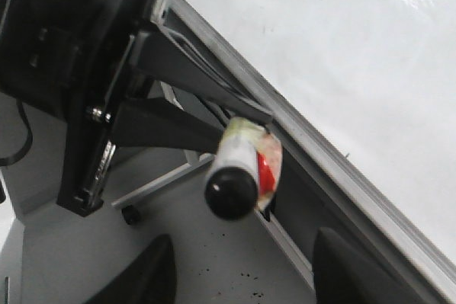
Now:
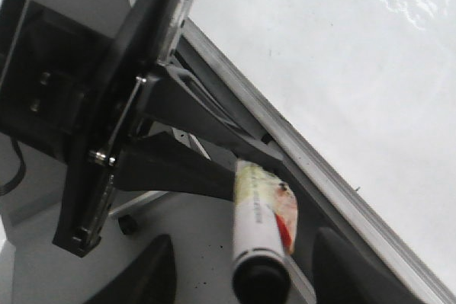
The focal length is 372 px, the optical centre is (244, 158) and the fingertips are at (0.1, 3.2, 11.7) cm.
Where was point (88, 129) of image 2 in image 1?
[84, 85]
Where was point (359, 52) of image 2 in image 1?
[347, 23]
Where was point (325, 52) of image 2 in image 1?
[316, 26]
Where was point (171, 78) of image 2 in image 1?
[162, 34]
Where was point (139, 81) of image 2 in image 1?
[133, 39]
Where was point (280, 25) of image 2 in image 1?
[273, 2]
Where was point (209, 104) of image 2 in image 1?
[202, 65]
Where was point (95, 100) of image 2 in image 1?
[90, 55]
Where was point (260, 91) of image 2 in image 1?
[255, 68]
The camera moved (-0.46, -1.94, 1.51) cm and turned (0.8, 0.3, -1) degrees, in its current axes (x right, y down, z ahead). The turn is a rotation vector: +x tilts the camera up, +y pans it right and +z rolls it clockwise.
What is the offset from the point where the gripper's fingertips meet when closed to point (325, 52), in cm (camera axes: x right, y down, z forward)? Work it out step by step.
Match in image 1: (316, 26)
Lens distortion: small
Corrected for the turn = (316, 26) rotated by (-0.8, -0.3, 1) degrees = (316, 33)
Parallax in y = 33 − 52 = -19 px
Pixels from centre = 33 − 158 = -125 px
Depth = (focal length × move down − pixels from centre × move ahead) / parallax = (372 × (-1.94) − (-125) × 1.51) / (-19) = (-721.68 − (-188.75)) / (-19) = -532.93 / (-19) = 28.0 cm
Right of the camera = (x − centre x) × depth / focal length = (325 − 244) × 28.0 / 372 = 6.1 cm
Down from the camera = (y − centre y) × depth / focal length = (52 − 158) × 28.0 / 372 = -8.0 cm
Offset = (right, down, depth) − fingertips = (6.1, -8.0, 28.0) − (0.1, 3.2, 11.7) = (6.0, -11.2, 16.3) cm
If I closed now, would that point be between the fingertips? no
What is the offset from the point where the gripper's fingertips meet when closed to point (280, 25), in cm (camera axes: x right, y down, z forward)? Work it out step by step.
Match in image 1: (273, 2)
Lens distortion: small
Corrected for the turn = (273, 2) rotated by (-0.8, -0.3, 1) degrees = (274, 9)
Parallax in y = 9 − 25 = -16 px
Pixels from centre = 9 − 158 = -149 px
Depth = (focal length × move down − pixels from centre × move ahead) / parallax = (372 × (-1.94) − (-149) × 1.51) / (-16) = (-721.68 − (-224.99)) / (-16) = -496.69 / (-16) = 31.0 cm
Right of the camera = (x − centre x) × depth / focal length = (280 − 244) × 31.0 / 372 = 3.0 cm
Down from the camera = (y − centre y) × depth / focal length = (25 − 158) × 31.0 / 372 = -11.1 cm
Offset = (right, down, depth) − fingertips = (3.0, -11.1, 31.0) − (0.1, 3.2, 11.7) = (2.9, -14.3, 19.3) cm
If I closed now, would that point be between the fingertips? no
